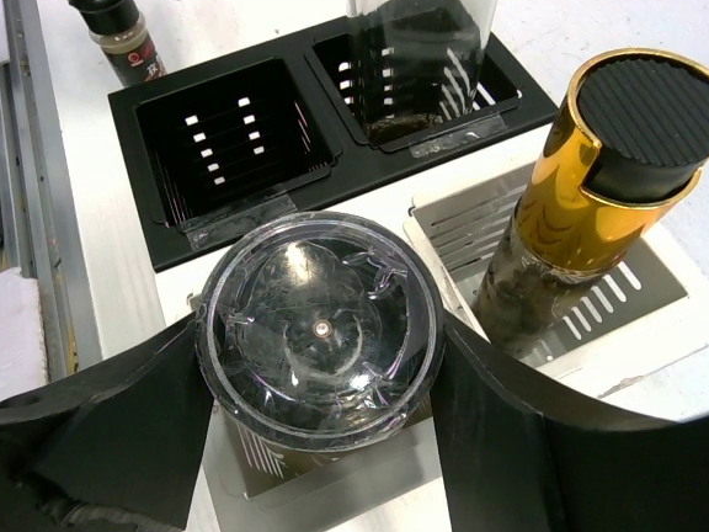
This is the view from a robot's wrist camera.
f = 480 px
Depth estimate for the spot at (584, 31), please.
Around 0.429 metres

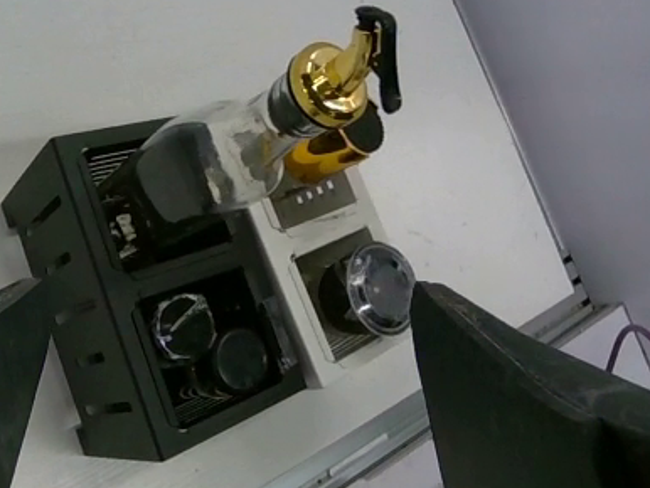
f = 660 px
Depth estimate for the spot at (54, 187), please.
Around 0.365 metres

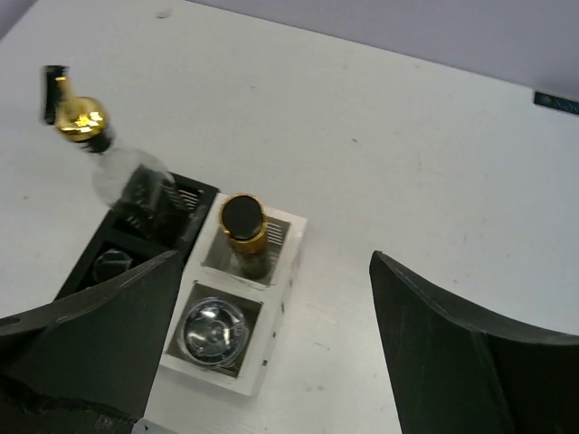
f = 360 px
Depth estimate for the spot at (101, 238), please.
Around 0.385 metres

